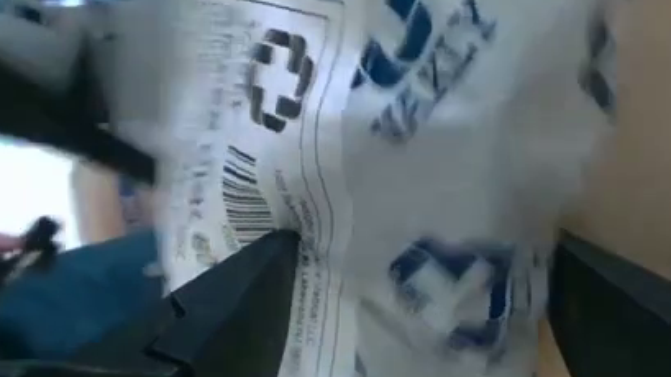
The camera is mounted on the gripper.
In this picture, how far from the camera is point (x=299, y=48), in millimeters?
Answer: 105
Figure out whether point (x=230, y=292) or point (x=366, y=240) is nearer the camera.
Answer: point (x=230, y=292)
which one is more distant point (x=345, y=307) or point (x=634, y=336)
Answer: point (x=345, y=307)
Distance of point (x=396, y=122) from the lens, in millimeters?
Answer: 97
what is distance of point (x=632, y=177) to the camera
Measure in millimeters.
Answer: 99
What distance is there between point (x=396, y=122) and point (x=634, y=336), in millimeters?
Answer: 51
